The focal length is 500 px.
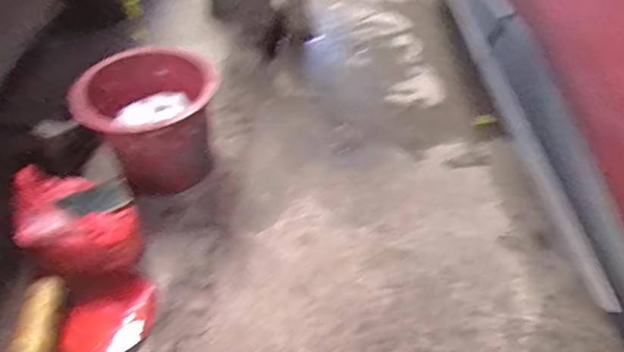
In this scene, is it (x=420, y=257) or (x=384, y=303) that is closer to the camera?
(x=384, y=303)

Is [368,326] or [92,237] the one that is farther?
[368,326]

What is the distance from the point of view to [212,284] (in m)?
1.00

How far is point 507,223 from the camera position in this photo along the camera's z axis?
1.18 metres

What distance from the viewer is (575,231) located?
2.493 feet

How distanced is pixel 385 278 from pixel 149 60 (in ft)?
2.23

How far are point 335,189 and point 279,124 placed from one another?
274 millimetres

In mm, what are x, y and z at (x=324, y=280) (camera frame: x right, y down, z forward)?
(26, 218, 1051)

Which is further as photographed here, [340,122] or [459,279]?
[340,122]

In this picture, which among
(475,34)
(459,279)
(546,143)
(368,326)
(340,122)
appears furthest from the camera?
(340,122)

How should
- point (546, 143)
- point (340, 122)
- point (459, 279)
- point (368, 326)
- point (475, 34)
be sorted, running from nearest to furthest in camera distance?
point (546, 143) → point (368, 326) → point (459, 279) → point (475, 34) → point (340, 122)

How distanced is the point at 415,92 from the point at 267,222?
682 millimetres

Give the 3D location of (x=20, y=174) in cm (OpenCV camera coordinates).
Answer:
(-51.0, -0.3, 87.6)

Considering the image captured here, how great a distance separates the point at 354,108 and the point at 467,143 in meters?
0.34

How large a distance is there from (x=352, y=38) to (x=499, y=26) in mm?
864

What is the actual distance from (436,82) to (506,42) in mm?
560

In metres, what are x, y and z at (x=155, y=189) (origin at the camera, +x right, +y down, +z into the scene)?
(-0.341, 0.029, 1.095)

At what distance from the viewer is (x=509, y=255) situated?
111.8 cm

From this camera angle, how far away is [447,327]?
0.97 meters

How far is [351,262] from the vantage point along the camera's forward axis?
1.09m

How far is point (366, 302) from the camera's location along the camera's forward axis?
1.01 m

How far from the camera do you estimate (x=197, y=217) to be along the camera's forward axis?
43.63 inches

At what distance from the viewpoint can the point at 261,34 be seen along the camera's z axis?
1649 millimetres
